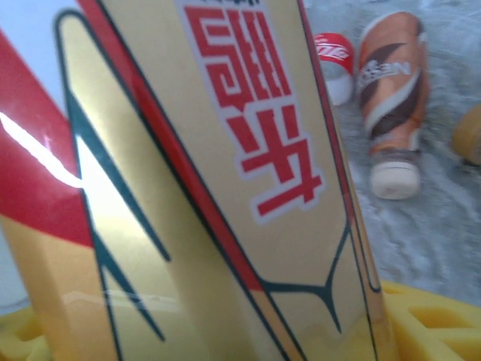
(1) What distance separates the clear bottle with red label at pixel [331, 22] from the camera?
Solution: 41.6 centimeters.
